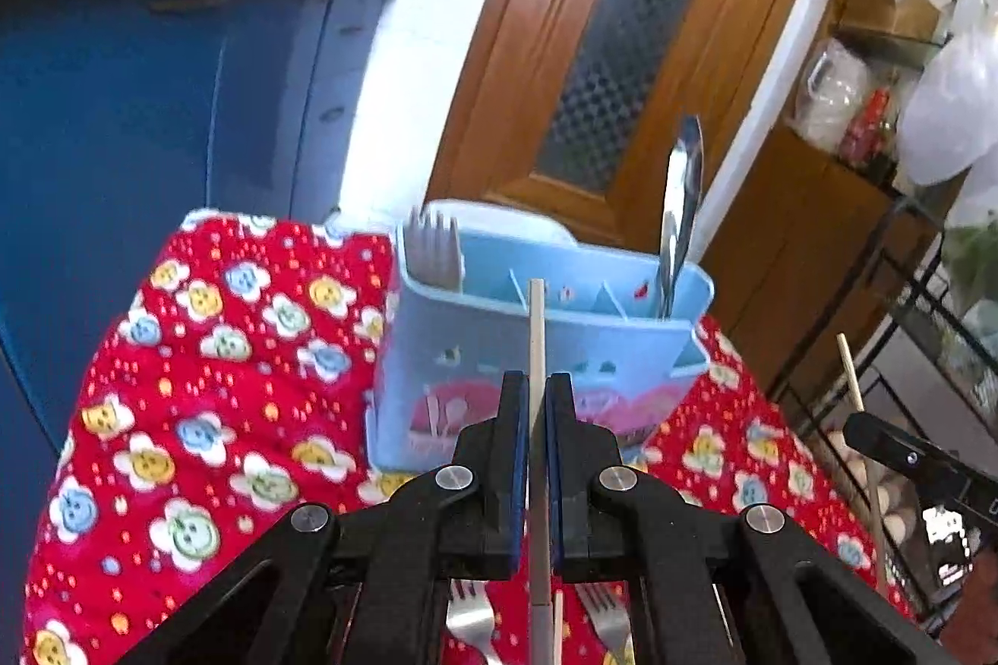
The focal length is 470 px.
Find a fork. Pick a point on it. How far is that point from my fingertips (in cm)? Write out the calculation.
Where the fingertips would meet: pixel (540, 386), depth ≈ 13.1 cm
Fork: pixel (434, 247), depth ≈ 22.7 cm
Forward = object depth − fingertip depth = 22.7 − 13.1 = 9.6 cm
Right of the fingertips ≈ -5.3 cm
Down from the fingertips ≈ -4.3 cm
Total distance = √(forward² + right² + down²) = √(9.6² + (-5.3)² + (-4.3)²) = 11.8 cm
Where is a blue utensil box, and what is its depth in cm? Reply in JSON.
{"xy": [459, 374], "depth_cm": 20.7}
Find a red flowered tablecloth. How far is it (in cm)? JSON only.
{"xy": [194, 427], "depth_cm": 20.8}
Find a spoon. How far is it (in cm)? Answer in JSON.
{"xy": [677, 214], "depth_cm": 28.4}
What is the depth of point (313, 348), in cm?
30.6
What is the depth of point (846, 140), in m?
0.965
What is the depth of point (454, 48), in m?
1.271
